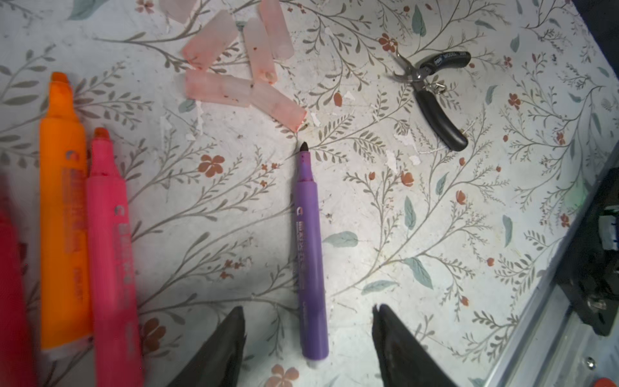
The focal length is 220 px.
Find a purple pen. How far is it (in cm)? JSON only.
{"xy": [314, 339], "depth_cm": 12.0}
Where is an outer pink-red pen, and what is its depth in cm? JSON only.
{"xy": [112, 280], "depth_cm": 9.6}
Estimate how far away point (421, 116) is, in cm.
18.7
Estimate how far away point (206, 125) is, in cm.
13.1
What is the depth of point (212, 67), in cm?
13.8
